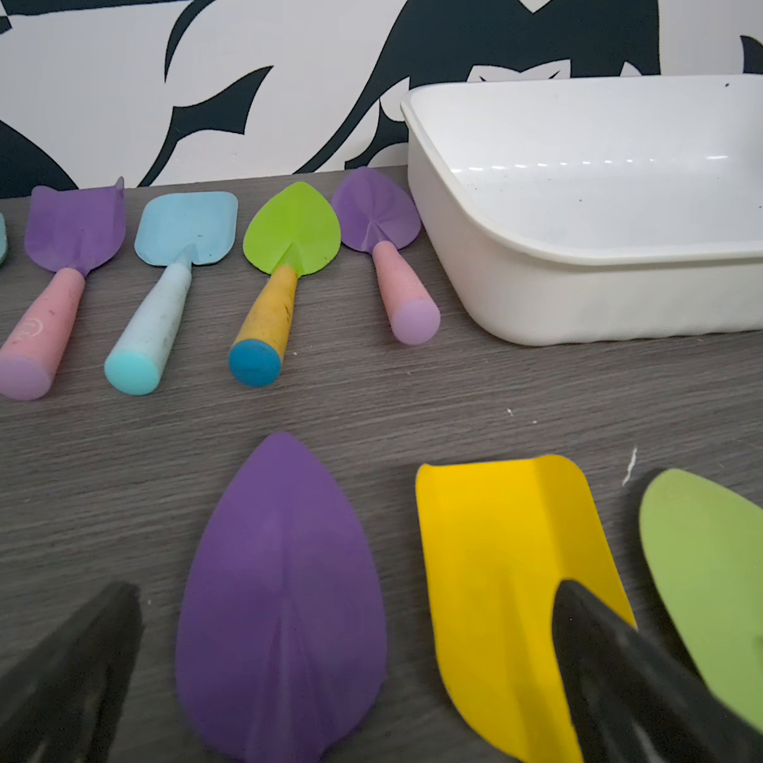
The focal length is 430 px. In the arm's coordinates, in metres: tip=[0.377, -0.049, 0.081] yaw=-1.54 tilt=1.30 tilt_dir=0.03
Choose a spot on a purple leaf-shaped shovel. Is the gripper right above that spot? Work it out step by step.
Purple leaf-shaped shovel: pixel (281, 562)
Where the gripper would land: (338, 686)
Error right in the image: about -0.021 m
Error up in the image: about 0.036 m
Image right, in the arm's axes = (cos(yaw), sin(yaw)) = (cos(-1.54), sin(-1.54)) = (0.031, -1.000)
Image up, in the arm's axes = (-sin(yaw), cos(yaw)) = (1.000, 0.031)
Move = error right * image right + error up * image up = -0.021 * (0.031, -1.000) + 0.036 * (1.000, 0.031) = (0.035, 0.022) m
Goal = tip + move = (0.377, -0.049) + (0.035, 0.022) = (0.412, -0.027) m
Length of the move = sqrt(0.035^2 + 0.022^2) = 0.041 m
Lined up (within 0.02 m)? 0.041 >= 0.02, so no
